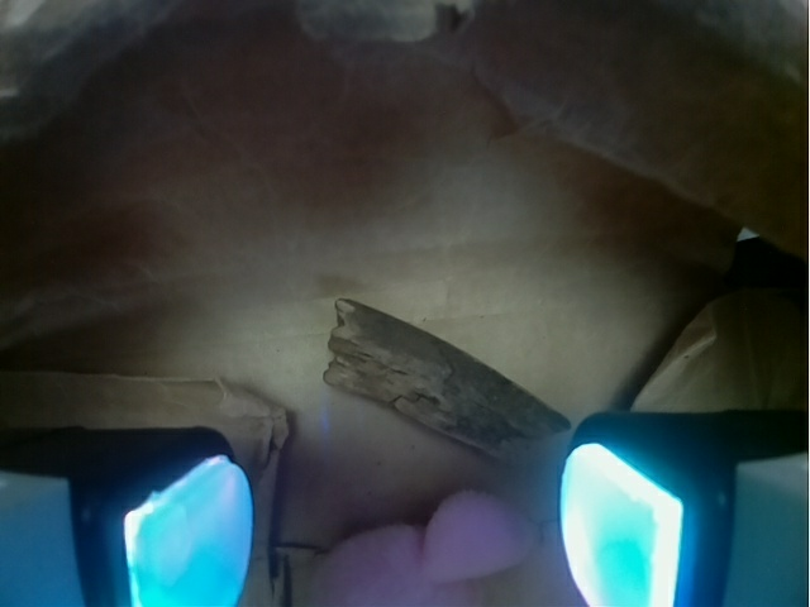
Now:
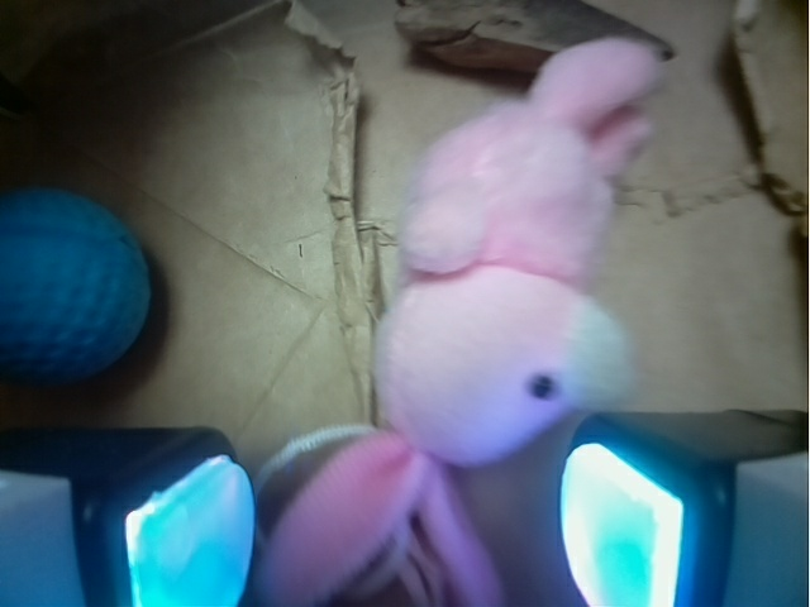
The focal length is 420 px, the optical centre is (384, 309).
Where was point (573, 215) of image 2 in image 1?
out of view
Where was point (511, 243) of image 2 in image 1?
out of view
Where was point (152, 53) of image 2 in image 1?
[79, 346]
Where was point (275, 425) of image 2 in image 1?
out of view
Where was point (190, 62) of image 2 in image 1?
[119, 367]
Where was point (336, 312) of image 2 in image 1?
out of view
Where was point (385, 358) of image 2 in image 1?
out of view
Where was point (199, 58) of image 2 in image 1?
[128, 366]
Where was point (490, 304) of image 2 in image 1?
out of view
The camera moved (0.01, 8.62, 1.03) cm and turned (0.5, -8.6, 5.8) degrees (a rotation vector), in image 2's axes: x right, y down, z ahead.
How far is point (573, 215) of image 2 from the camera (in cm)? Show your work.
In image 1: out of view, so can't triangulate
Depth ≈ 6.7 cm
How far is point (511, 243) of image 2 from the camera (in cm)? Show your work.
In image 1: out of view, so can't triangulate
Depth ≈ 6.5 cm
